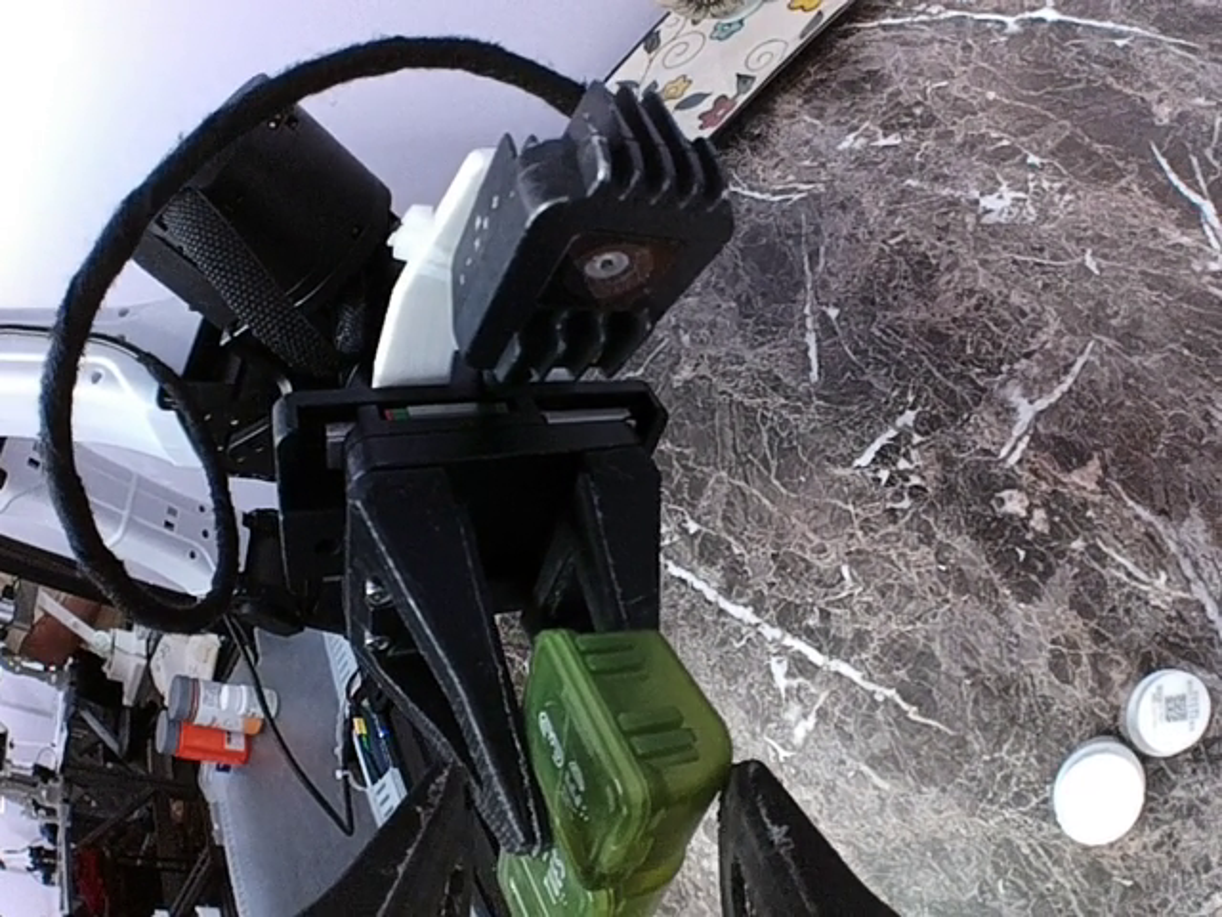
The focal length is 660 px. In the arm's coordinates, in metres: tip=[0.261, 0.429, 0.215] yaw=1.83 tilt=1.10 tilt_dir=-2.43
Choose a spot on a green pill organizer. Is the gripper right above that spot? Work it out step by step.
Green pill organizer: pixel (625, 736)
Going straight down, the gripper lands at: (595, 792)
Error right in the image ≈ 0.008 m
Error up in the image ≈ 0.009 m
Image right, in the arm's axes = (cos(yaw), sin(yaw)) = (cos(1.83), sin(1.83)) = (-0.256, 0.967)
Image up, in the arm's axes = (-sin(yaw), cos(yaw)) = (-0.967, -0.256)
Move = error right × image right + error up × image up = 0.008 × (-0.256, 0.967) + 0.009 × (-0.967, -0.256) = (-0.011, 0.005) m
New position = tip + move = (0.261, 0.429) + (-0.011, 0.005) = (0.250, 0.434) m
Distance to move = √((-0.011)² + 0.005²) = 0.012 m
Lined up (within 0.02 m)? 0.012 < 0.02, so yes
